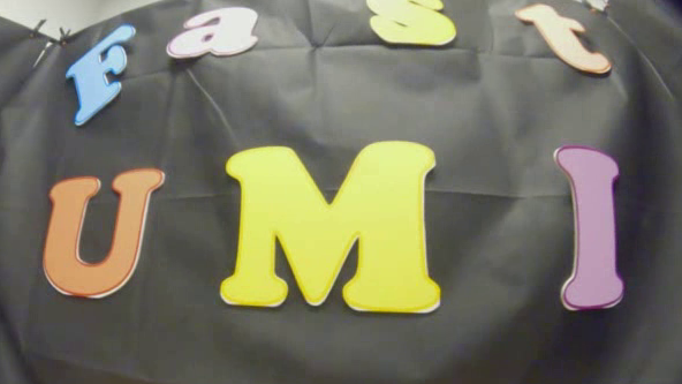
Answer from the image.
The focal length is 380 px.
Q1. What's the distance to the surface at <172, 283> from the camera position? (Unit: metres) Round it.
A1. 0.60m or so.

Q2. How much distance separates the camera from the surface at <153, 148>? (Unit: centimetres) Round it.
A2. Its depth is about 73cm.

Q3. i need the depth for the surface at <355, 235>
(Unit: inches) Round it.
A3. I'd say 24in.

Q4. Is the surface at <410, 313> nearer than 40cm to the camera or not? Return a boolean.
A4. false

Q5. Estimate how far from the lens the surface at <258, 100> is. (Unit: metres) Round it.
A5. 0.74m or so.

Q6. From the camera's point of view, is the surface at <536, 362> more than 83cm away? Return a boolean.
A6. false

